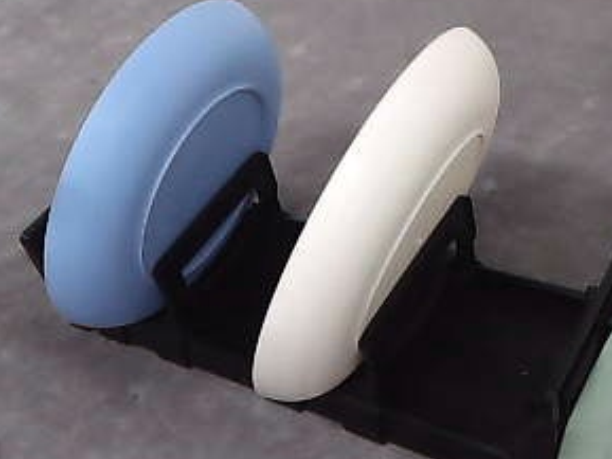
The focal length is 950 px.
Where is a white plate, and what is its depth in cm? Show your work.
Position in the image: (414, 155)
Opposite edges: (263, 395), (486, 47)
Apparent span = √((486 − 263)² + (395 − 47)²) = 413 px
Physical span ≈ 18.0 cm
Depth = focal length × physical span / apparent span = 950 × 18.0 / 413 = 41.4 cm
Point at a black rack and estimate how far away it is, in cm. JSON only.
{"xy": [479, 352], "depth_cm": 50.5}
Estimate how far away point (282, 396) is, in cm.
42.0
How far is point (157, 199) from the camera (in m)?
0.483
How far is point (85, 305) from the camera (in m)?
0.498
